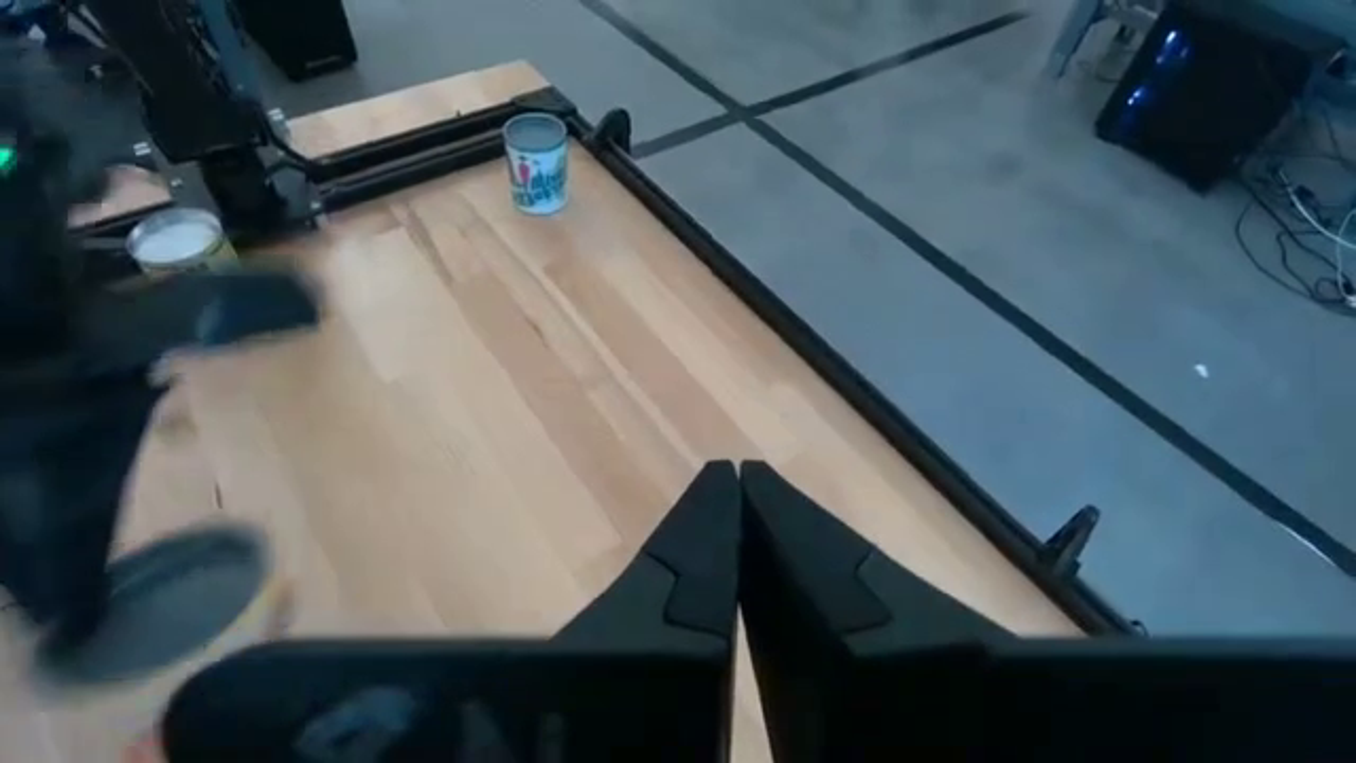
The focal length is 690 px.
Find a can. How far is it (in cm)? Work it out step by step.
Location: (534, 130)
Opposite edges: (534, 113), (534, 215)
Size in the image = 215 − 113 = 102 px
Physical size ≈ 10.5 cm
Depth = focal length × physical size ÷ size in the image = 690 × 10.5 ÷ 102 = 71.0 cm
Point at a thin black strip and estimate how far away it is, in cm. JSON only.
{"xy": [971, 32], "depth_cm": 301.8}
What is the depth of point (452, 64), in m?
2.55
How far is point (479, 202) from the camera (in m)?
0.76
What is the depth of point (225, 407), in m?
0.57
